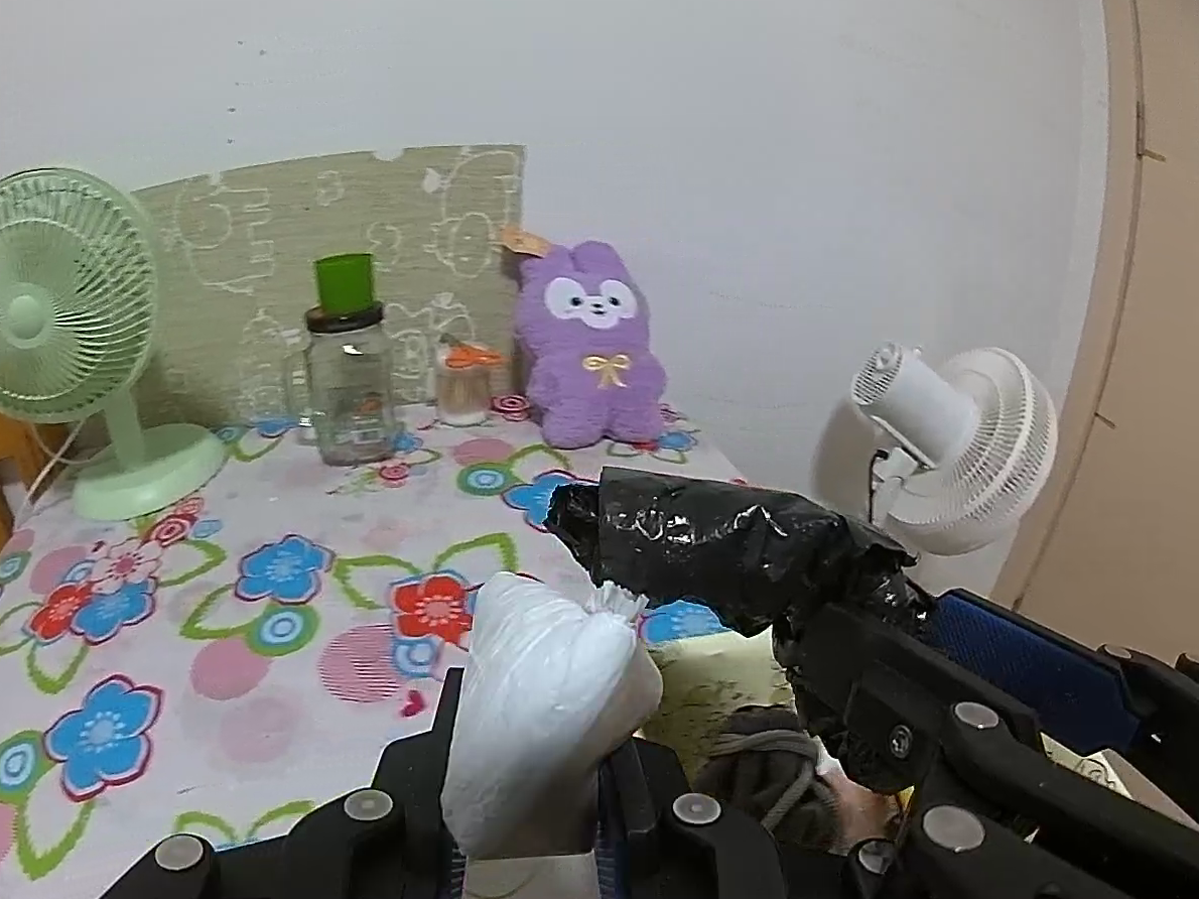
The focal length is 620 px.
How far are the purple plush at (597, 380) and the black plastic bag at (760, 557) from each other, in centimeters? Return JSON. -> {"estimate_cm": 46.7}
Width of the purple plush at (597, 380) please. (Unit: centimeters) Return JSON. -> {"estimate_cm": 11.9}
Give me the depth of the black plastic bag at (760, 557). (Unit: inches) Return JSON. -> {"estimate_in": 4.3}
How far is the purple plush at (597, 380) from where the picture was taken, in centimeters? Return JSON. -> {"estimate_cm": 55.4}
